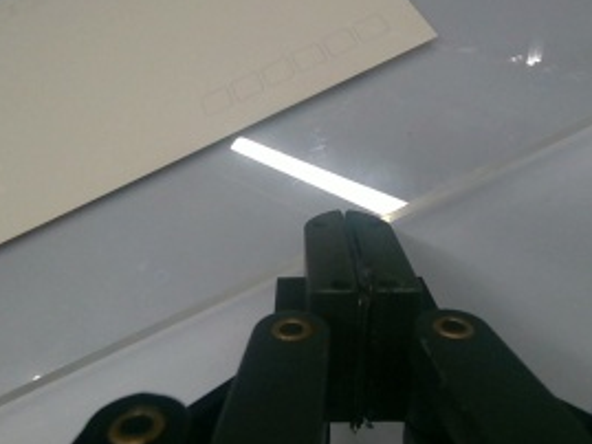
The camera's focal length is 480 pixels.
<question>Say the depth of pixel (340, 113). Report lengths in centimeters. No need to be exact.</question>
<answer>Approximately 19cm</answer>
<question>Compared to pixel (388, 401), how much farther from the lens is pixel (49, 192)? Report lengths in centimeters. No need to be exact.</question>
<answer>Approximately 12cm</answer>
<question>How far off is pixel (410, 383) from pixel (49, 192)? Report lengths in centimeters. No need to be exact.</question>
<answer>Approximately 18cm</answer>
<question>the camera and pixel (487, 42) more than 24cm apart?</question>
<answer>No</answer>
<question>Distance of pixel (410, 383) from the lens? Report lengths in centimeters. No need to be exact.</question>
<answer>Approximately 8cm</answer>
<question>Quick one: pixel (379, 262) or pixel (555, 36), which is farther out from the camera?</question>
<answer>Pixel (555, 36)</answer>
<question>Work out how far pixel (379, 262) is from pixel (487, 42). Report lengths in centimeters. No need to be exact.</question>
<answer>Approximately 14cm</answer>
<question>Please give distance of pixel (388, 401) from pixel (555, 36). Report lengths in centimeters. No need to be exact.</question>
<answer>Approximately 16cm</answer>
